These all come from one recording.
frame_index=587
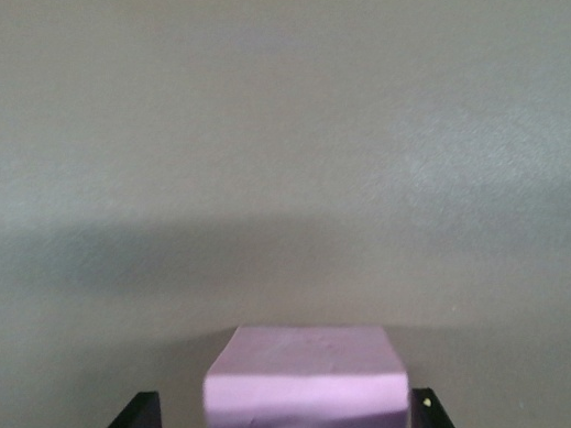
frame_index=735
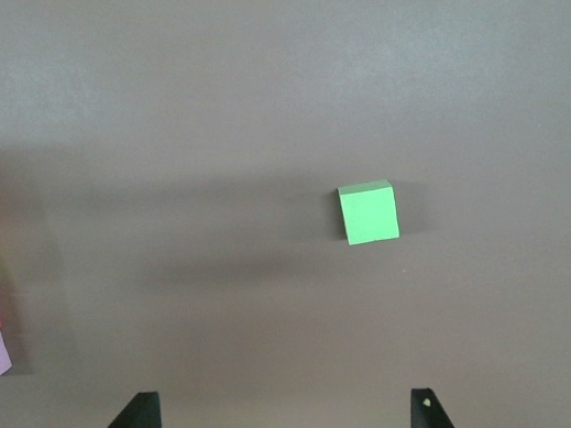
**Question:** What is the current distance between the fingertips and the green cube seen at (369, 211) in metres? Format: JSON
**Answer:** {"estimate_m": 0.340}

